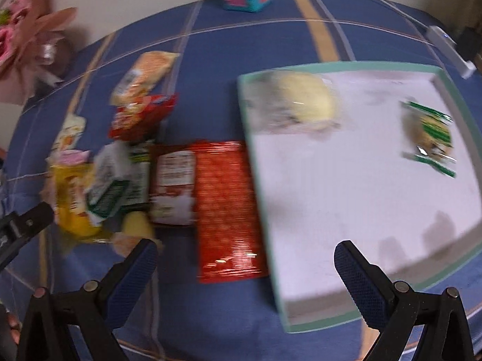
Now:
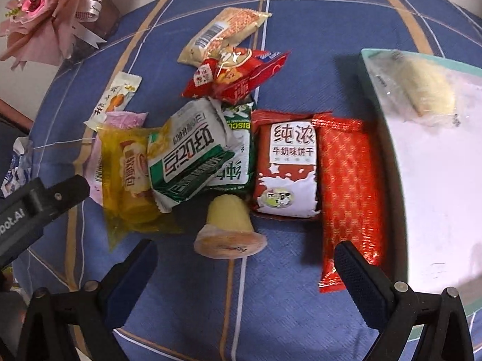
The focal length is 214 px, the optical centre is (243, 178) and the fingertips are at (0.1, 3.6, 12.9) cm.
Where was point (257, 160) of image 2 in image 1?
[152, 184]
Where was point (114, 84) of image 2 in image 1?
[66, 124]
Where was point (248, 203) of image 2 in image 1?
[149, 216]
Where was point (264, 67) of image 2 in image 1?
[157, 110]
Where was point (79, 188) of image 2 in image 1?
[45, 214]
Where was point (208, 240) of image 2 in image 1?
[119, 243]
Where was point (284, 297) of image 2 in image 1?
[184, 289]
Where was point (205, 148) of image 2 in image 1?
[110, 180]
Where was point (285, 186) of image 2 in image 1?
[168, 202]
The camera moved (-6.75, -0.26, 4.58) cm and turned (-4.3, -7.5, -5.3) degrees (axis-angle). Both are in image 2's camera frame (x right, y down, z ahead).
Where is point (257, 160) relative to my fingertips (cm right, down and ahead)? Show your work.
In image 1: (152, 184)
Lens distortion: too large to triangulate
Estimated depth ≈ 14.3 cm
Right of the camera = (x − centre x) × depth / focal length = (257 − 243) × 14.3 / 214 = 0.9 cm
Down from the camera = (y − centre y) × depth / focal length = (160 − 178) × 14.3 / 214 = -1.2 cm
From the fingertips = (right, down, depth) − fingertips = (0.9, -1.2, 14.3) − (0.1, 3.6, 12.9) = (0.8, -4.8, 1.4) cm
If I closed now, would that point be between the fingertips? no
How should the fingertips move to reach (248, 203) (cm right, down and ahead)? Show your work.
In image 1: (149, 216)
Lens distortion: too large to triangulate
Estimated depth ≈ 14.4 cm
Right of the camera = (x − centre x) × depth / focal length = (248 − 243) × 14.4 / 214 = 0.3 cm
Down from the camera = (y − centre y) × depth / focal length = (203 − 178) × 14.4 / 214 = 1.7 cm
From the fingertips = (right, down, depth) − fingertips = (0.3, 1.7, 14.4) − (0.1, 3.6, 12.9) = (0.2, -1.9, 1.5) cm
If I closed now, would that point be between the fingertips? no
